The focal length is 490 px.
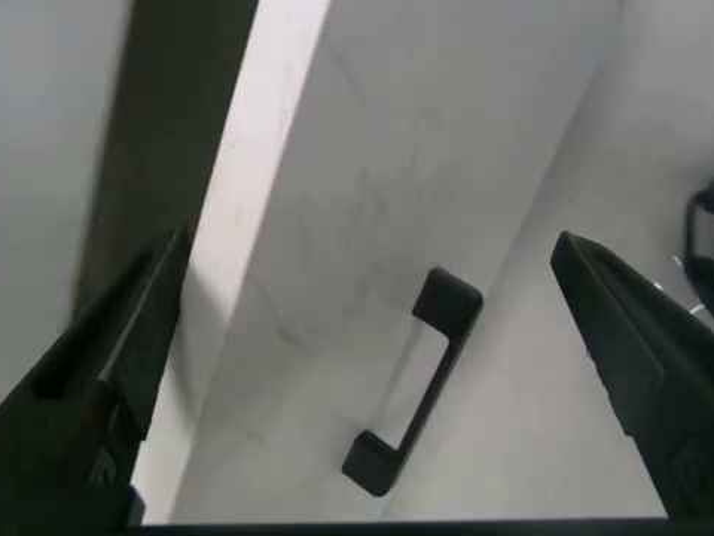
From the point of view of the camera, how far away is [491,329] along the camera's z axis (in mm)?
627

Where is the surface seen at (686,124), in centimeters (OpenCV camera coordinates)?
(34.7, -15.1, 52.4)

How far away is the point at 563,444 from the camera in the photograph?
590 mm

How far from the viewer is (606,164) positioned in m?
0.560

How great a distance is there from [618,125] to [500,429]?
387mm

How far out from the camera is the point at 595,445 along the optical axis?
57.3 cm

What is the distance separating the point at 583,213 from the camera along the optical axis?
57.3 centimetres

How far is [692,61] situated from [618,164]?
12.0cm

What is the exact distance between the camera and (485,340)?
631 millimetres

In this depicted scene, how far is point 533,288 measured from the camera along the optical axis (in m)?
0.602

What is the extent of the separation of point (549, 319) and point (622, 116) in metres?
0.242

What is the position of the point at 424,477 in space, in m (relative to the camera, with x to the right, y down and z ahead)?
(0.094, 0.291, 0.676)

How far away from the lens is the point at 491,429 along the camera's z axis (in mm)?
631

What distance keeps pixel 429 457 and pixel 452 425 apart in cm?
6.0

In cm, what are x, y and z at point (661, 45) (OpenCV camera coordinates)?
(32.6, -23.8, 53.3)

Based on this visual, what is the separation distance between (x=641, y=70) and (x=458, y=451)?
0.505 m

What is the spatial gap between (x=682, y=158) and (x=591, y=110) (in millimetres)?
107

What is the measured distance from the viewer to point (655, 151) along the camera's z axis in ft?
1.762
